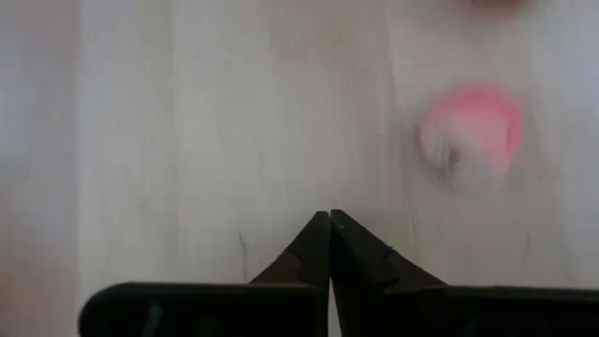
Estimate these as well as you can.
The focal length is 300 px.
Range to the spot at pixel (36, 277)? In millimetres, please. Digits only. 131
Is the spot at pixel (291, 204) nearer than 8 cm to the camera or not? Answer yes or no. no
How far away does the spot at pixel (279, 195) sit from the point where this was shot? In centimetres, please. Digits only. 12.0
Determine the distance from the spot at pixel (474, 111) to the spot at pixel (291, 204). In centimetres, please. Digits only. 7.0
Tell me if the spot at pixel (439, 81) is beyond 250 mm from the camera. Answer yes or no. no
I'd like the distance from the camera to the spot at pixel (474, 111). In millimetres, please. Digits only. 90
